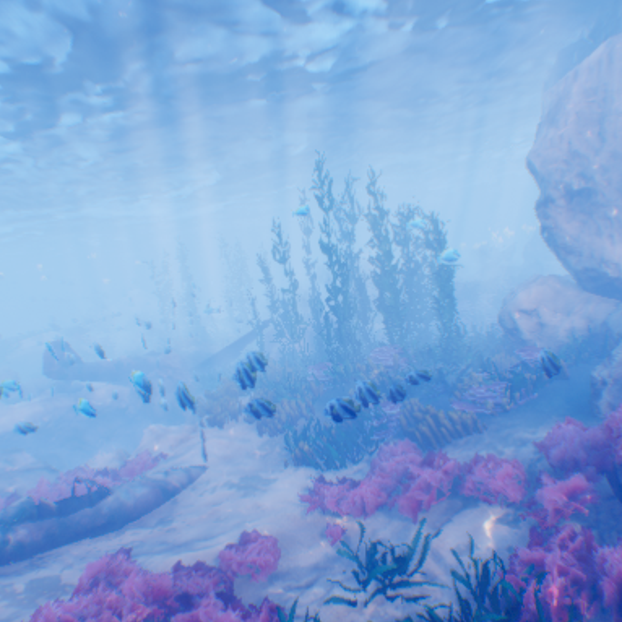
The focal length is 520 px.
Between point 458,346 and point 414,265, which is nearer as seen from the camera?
point 458,346

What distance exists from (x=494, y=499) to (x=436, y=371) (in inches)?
282

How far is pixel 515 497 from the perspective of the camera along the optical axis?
8522 mm

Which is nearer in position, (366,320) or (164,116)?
(366,320)

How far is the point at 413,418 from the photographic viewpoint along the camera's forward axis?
1376cm

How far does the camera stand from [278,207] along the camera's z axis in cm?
6231

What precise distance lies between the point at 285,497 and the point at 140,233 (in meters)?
59.6

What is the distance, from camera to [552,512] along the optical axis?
778cm

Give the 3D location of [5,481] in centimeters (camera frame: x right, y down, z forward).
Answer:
(-839, 471, 1429)

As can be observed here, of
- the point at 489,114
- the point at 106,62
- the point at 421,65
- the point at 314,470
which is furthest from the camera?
the point at 489,114

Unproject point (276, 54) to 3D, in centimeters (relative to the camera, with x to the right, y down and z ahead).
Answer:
(-122, -932, 1924)

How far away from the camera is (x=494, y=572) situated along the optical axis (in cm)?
738

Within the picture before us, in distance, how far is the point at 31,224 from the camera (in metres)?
46.9

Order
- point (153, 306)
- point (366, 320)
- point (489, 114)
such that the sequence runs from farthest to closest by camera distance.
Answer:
point (153, 306) > point (489, 114) > point (366, 320)

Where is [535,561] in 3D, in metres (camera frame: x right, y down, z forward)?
(3.00, 3.34, 6.80)

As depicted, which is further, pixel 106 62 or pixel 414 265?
pixel 414 265

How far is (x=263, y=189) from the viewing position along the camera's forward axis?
4799 cm

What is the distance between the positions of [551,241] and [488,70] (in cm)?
1236

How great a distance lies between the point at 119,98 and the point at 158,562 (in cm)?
1806

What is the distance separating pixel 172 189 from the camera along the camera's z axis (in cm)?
4110

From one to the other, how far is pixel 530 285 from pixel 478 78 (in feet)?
44.9

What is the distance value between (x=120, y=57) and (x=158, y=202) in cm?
2914

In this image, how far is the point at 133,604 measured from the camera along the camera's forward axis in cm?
740
